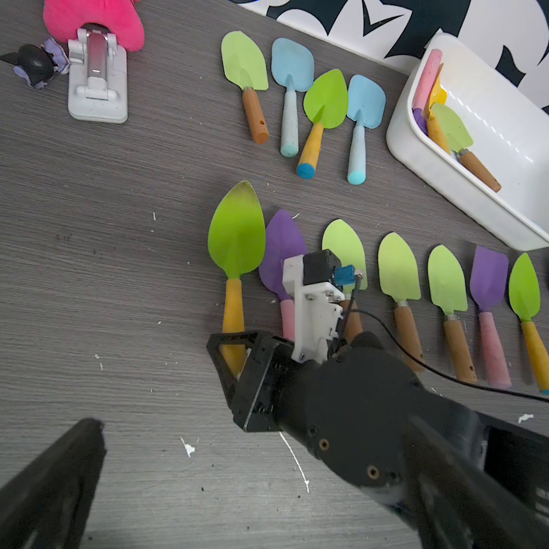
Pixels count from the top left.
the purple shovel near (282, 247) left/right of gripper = right
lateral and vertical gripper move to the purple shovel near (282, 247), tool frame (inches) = right by 1.9, then down by 2.9
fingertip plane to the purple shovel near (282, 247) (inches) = 11.9
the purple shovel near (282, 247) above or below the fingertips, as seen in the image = above
